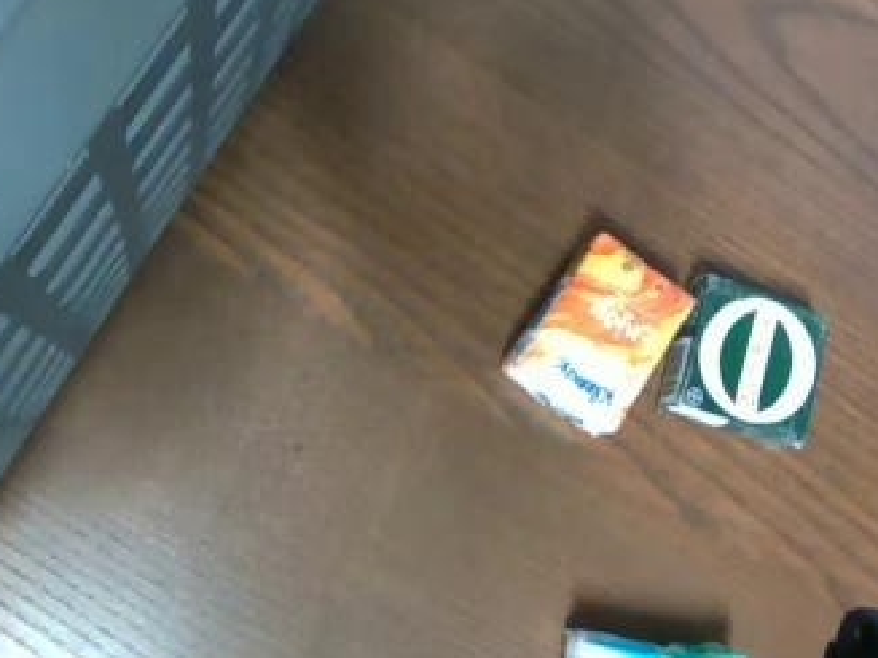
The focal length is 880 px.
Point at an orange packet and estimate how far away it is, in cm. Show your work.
Pixel: (589, 350)
Opposite edges: (551, 406), (651, 269)
Span in the image = √((651 - 551)² + (406 - 269)²) = 170 px
Physical span ≈ 7.4 cm
Depth = focal length · physical span / span in the image = 880 · 7.4 / 170 = 38.3 cm
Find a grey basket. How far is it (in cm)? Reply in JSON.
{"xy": [46, 114], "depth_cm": 17.5}
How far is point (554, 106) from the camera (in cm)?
41.5
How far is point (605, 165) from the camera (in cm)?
41.6
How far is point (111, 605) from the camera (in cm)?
35.4
